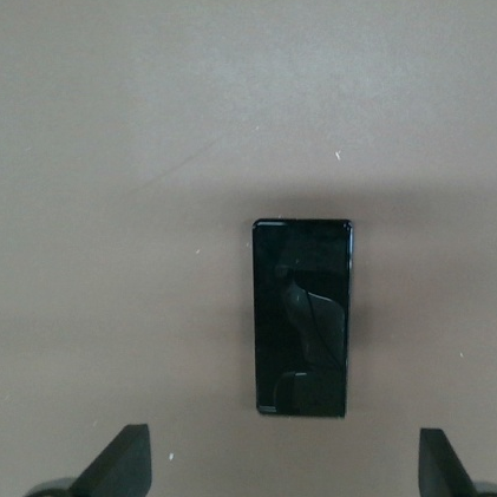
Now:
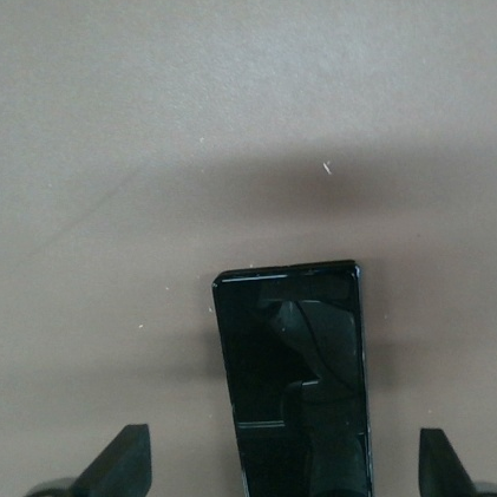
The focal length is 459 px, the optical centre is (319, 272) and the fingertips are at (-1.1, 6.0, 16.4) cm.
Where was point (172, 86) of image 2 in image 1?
[243, 91]
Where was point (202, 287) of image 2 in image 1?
[244, 228]
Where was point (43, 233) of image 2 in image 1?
[142, 177]
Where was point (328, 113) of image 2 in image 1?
[342, 119]
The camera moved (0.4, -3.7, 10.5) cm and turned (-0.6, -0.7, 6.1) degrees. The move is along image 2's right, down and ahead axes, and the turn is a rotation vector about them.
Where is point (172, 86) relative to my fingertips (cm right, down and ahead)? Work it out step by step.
Match in image 1: (243, 91)
Lens distortion: small
With the camera's turn undone = (243, 91) rotated by (0.6, 0.7, -6.1) degrees = (229, 95)
Parallax in x = 229 - 172 = 57 px
Pixels from centre = 229 - 319 = -90 px
Depth = (focal length * move right - pixels from centre * move ahead) / parallax = (459 * 0.4 - (-90) * 10.5) / 57 = (183.6 - (-945)) / 57 = 1128.6 / 57 = 19.8 cm
Right of the camera = (x - centre x) * depth / focal length = (172 - 319) * 19.8 / 459 = -6.3 cm
Down from the camera = (y - centre y) * depth / focal length = (86 - 272) * 19.8 / 459 = -8.0 cm
From the fingertips = (right, down, depth) - fingertips = (-6.3, -8.0, 19.8) - (-1.1, 6.0, 16.4) = (-5.2, -14.0, 3.4) cm
Between the fingers? no
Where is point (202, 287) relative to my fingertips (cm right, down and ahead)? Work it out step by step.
Match in image 1: (244, 228)
Lens distortion: small
With the camera's turn undone = (244, 228) rotated by (0.6, 0.7, -6.1) degrees = (245, 231)
Parallax in y = 231 - 287 = -56 px
Pixels from centre = 231 - 272 = -41 px
Depth = (focal length * move down - pixels from centre * move ahead) / parallax = (459 * (-3.7) - (-41) * 10.5) / (-56) = (-1698.3 - (-430.5)) / (-56) = -1267.8 / (-56) = 22.6 cm
Right of the camera = (x - centre x) * depth / focal length = (202 - 319) * 22.6 / 459 = -5.8 cm
Down from the camera = (y - centre y) * depth / focal length = (287 - 272) * 22.6 / 459 = 0.7 cm
From the fingertips = (right, down, depth) - fingertips = (-5.8, 0.7, 22.6) - (-1.1, 6.0, 16.4) = (-4.7, -5.3, 6.2) cm
Between the fingers? no
